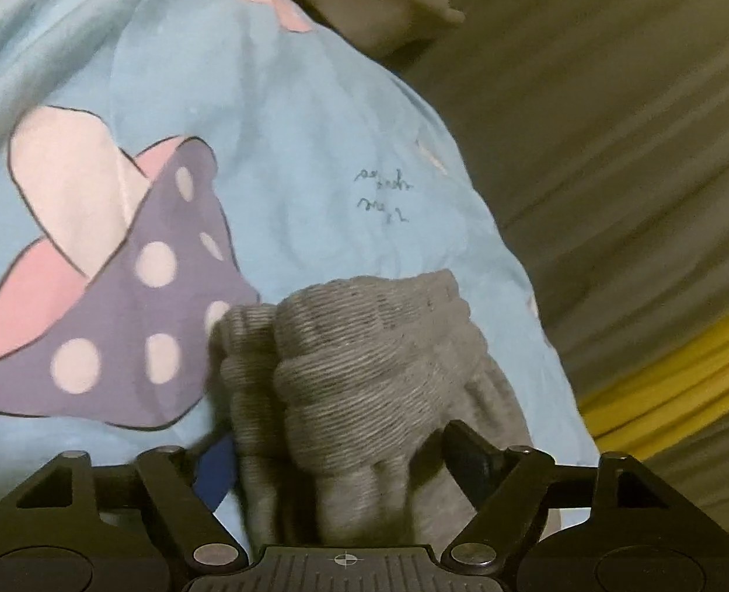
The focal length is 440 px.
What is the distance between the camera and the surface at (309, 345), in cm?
Looks like 11.0 cm.
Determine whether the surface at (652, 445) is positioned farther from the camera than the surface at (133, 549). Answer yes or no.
Yes
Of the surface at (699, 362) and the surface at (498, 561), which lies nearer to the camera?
Looks like the surface at (498, 561).
